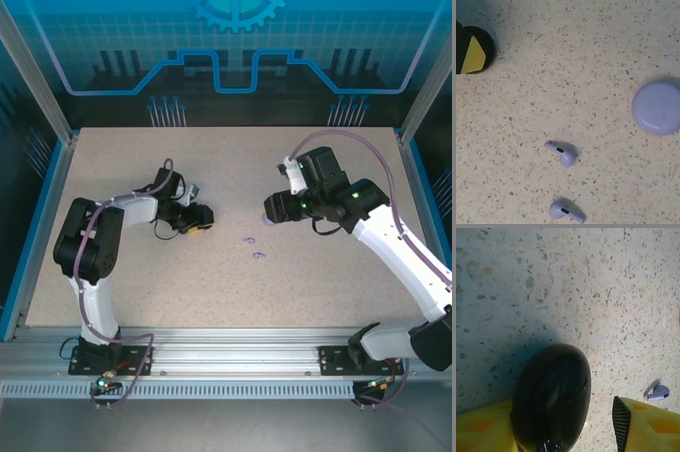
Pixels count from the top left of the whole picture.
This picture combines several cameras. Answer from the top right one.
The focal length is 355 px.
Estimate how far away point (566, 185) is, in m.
0.33
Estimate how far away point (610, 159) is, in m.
0.33
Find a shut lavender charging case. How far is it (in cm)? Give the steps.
Position in the image: (660, 105)
Edges: (645, 130), (676, 84)
Apparent span = sqrt((676 - 645)**2 + (130 - 84)**2) = 55 px
Real span ~ 4.8 cm
Depth = focal length * real span / apparent span = 355 * 4.8 / 55 = 31.0 cm
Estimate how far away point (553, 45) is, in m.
0.36
